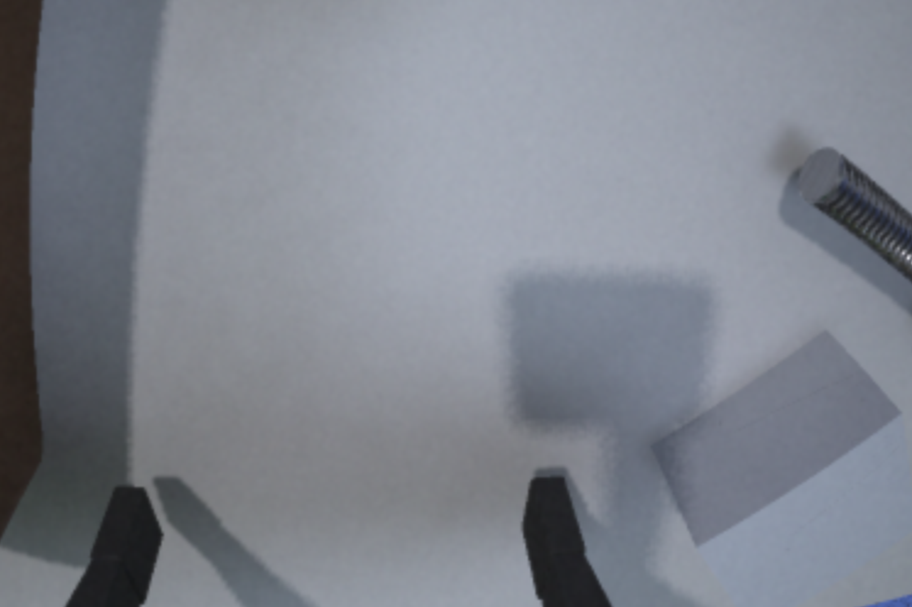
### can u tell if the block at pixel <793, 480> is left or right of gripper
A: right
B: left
A

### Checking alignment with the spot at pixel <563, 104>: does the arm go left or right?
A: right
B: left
A

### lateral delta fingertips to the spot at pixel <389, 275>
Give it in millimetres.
Right 10 millimetres

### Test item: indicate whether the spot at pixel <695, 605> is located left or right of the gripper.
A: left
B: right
B

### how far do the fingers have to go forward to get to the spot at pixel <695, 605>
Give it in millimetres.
7 millimetres

